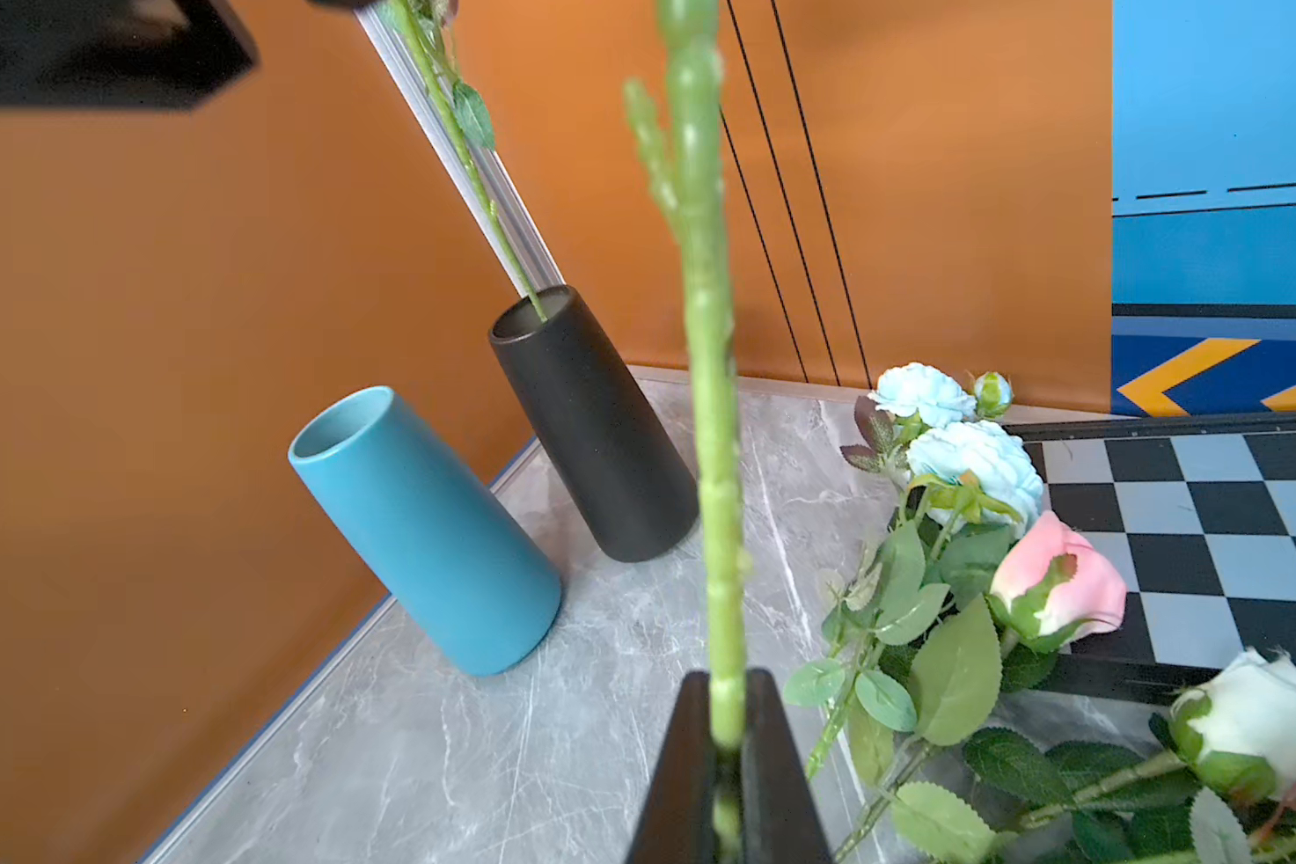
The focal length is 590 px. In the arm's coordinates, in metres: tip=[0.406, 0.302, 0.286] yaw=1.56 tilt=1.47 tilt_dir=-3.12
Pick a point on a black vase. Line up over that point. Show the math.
Black vase: at (613, 453)
Going straight down, the gripper lands at: (730, 703)
Offset right in the picture ≈ -0.147 m
Offset up in the picture ≈ 0.284 m
Picture right, in the arm's axes = (cos(yaw), sin(yaw)) = (cos(1.56), sin(1.56)) = (0.011, 1.000)
Picture up, in the arm's axes = (-sin(yaw), cos(yaw)) = (-1.000, 0.011)
Move = offset right · picture right + offset up · picture up = -0.147 · (0.011, 1.000) + 0.284 · (-1.000, 0.011) = (-0.286, -0.144) m
Target = tip + move = (0.406, 0.302) + (-0.286, -0.144) = (0.120, 0.158) m
Distance to move = √((-0.286)² + (-0.144)²) = 0.320 m
Lined up already (within 0.02 m)? 0.320 ≥ 0.02, so no
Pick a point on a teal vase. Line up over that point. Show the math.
Teal vase: at (402, 497)
Going straight down, the gripper lands at: (730, 703)
Offset right in the picture ≈ -0.257 m
Offset up in the picture ≈ 0.224 m
Picture right, in the arm's axes = (cos(yaw), sin(yaw)) = (cos(1.56), sin(1.56)) = (0.011, 1.000)
Picture up, in the arm's axes = (-sin(yaw), cos(yaw)) = (-1.000, 0.011)
Move = offset right · picture right + offset up · picture up = -0.257 · (0.011, 1.000) + 0.224 · (-1.000, 0.011) = (-0.227, -0.255) m
Target = tip + move = (0.406, 0.302) + (-0.227, -0.255) = (0.179, 0.047) m
Distance to move = √((-0.227)² + (-0.255)²) = 0.341 m
Lined up already (within 0.02 m)? 0.341 ≥ 0.02, so no
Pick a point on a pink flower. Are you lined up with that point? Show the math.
Pink flower: at (1058, 589)
Going straight down, the gripper lands at: (730, 703)
Offset right in the picture ≈ 0.099 m
Offset up in the picture ≈ 0.133 m
Picture right, in the arm's axes = (cos(yaw), sin(yaw)) = (cos(1.56), sin(1.56)) = (0.011, 1.000)
Picture up, in the arm's axes = (-sin(yaw), cos(yaw)) = (-1.000, 0.011)
Move = offset right · picture right + offset up · picture up = 0.099 · (0.011, 1.000) + 0.133 · (-1.000, 0.011) = (-0.132, 0.100) m
Target = tip + move = (0.406, 0.302) + (-0.132, 0.100) = (0.274, 0.402) m
Distance to move = √((-0.132)² + 0.100²) = 0.166 m
Lined up (within 0.02 m)? 0.166 ≥ 0.02, so no
